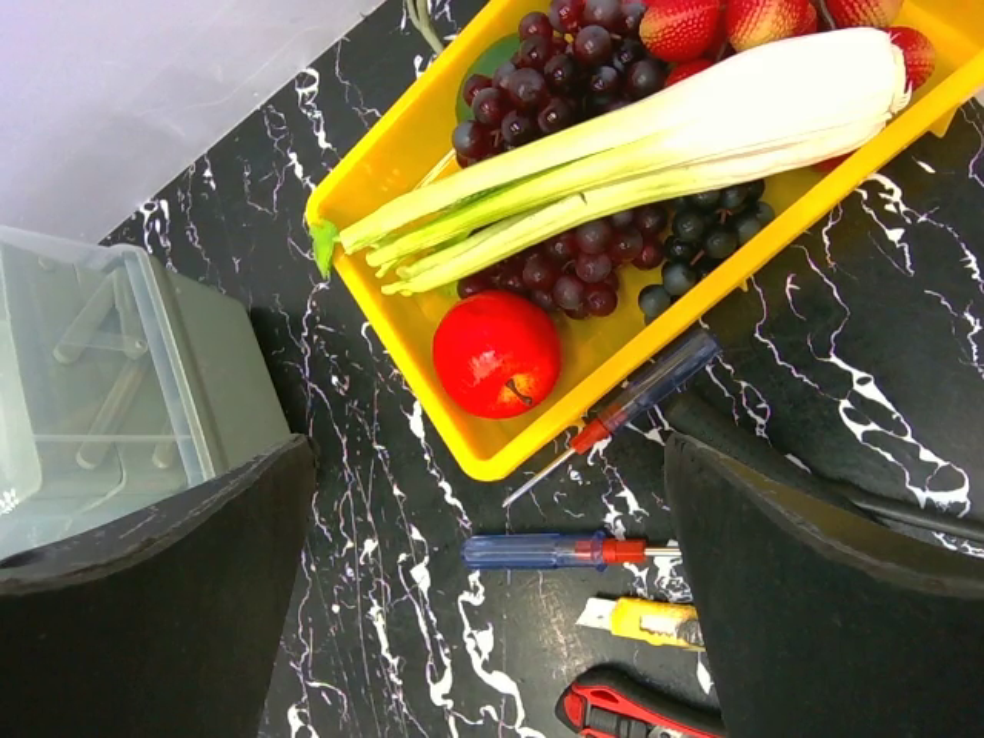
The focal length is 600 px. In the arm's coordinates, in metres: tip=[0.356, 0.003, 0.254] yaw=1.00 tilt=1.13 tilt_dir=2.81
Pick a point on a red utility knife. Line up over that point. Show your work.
Red utility knife: at (606, 706)
Spot straight below the gripper: (673, 479)
Error right in the picture ≈ -0.043 m
Error up in the picture ≈ -0.129 m
Picture right, in the arm's axes = (cos(yaw), sin(yaw)) = (cos(1.00), sin(1.00)) = (0.540, 0.841)
Picture up, in the arm's axes = (-sin(yaw), cos(yaw)) = (-0.841, 0.540)
Move = error right * picture right + error up * picture up = -0.043 * (0.540, 0.841) + (-0.129) * (-0.841, 0.540) = (0.085, -0.106) m
Goal = tip + move = (0.356, 0.003) + (0.085, -0.106) = (0.441, -0.103) m
Length of the move = sqrt(0.085^2 + (-0.106)^2) = 0.136 m
Lined up already (within 0.02 m)? 0.136 >= 0.02, so no
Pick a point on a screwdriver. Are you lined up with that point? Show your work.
Screwdriver: at (692, 352)
Spot straight below the gripper: (673, 479)
Error right in the picture ≈ 0.019 m
Error up in the picture ≈ 0.072 m
Picture right, in the arm's axes = (cos(yaw), sin(yaw)) = (cos(1.00), sin(1.00)) = (0.540, 0.841)
Picture up, in the arm's axes = (-sin(yaw), cos(yaw)) = (-0.841, 0.540)
Move = error right * picture right + error up * picture up = 0.019 * (0.540, 0.841) + 0.072 * (-0.841, 0.540) = (-0.050, 0.055) m
Goal = tip + move = (0.356, 0.003) + (-0.050, 0.055) = (0.306, 0.058) m
Length of the move = sqrt((-0.050)^2 + 0.055^2) = 0.074 m
Lined up (within 0.02 m)? 0.074 >= 0.02, so no
